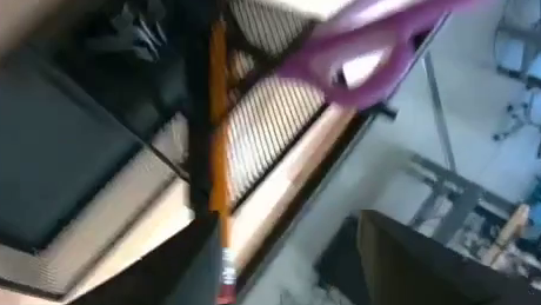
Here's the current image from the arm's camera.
Question: whats closer to the camera the point at (x=500, y=241) or the orange pencil at pixel (x=215, y=156)
Return JSON.
Answer: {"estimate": "orange pencil at pixel (x=215, y=156)"}

Question: The point at (x=27, y=4) or the point at (x=141, y=52), which one's closer? Return JSON.
Answer: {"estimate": "point at (x=27, y=4)"}

Question: The point at (x=174, y=1) — depth in millimetres? Return JSON.
Answer: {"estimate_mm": 230}

